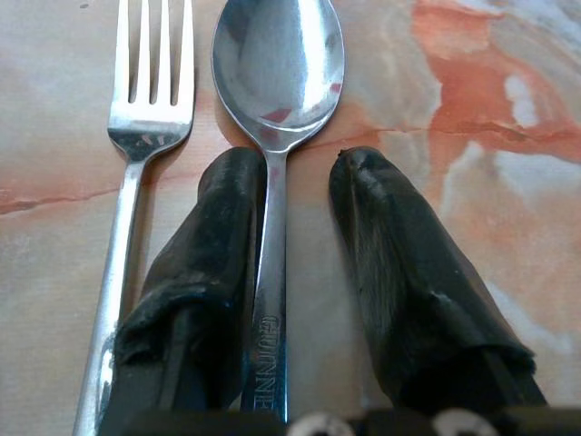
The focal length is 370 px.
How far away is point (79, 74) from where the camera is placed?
11.0 cm

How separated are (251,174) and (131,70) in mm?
53

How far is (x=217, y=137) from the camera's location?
0.11 m

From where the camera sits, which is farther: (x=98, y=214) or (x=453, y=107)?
(x=453, y=107)

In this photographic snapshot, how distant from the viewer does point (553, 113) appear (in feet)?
0.43

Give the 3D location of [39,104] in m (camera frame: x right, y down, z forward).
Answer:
(-0.072, -0.031, 0.104)

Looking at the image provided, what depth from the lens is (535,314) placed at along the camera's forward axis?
0.317ft

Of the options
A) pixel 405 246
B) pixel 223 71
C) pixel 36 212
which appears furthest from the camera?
pixel 223 71

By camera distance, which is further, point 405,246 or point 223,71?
point 223,71

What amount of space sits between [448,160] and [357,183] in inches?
1.51

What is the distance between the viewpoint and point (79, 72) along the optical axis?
111 millimetres

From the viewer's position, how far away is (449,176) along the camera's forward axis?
11.3 cm

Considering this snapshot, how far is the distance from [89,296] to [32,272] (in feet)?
0.05

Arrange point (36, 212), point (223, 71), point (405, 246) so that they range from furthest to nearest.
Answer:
point (223, 71)
point (36, 212)
point (405, 246)

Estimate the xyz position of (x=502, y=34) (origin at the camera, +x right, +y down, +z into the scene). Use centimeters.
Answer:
(8.9, -7.4, 14.9)

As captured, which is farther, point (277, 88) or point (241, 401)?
point (277, 88)

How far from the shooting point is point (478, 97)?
0.429ft

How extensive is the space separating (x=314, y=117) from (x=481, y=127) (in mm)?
58

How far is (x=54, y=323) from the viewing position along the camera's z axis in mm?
80

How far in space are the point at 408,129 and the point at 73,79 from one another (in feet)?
0.35

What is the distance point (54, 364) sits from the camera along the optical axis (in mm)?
77

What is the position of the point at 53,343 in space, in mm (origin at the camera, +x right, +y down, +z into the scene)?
(-51, 28, 78)

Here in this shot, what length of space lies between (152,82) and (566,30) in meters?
0.17
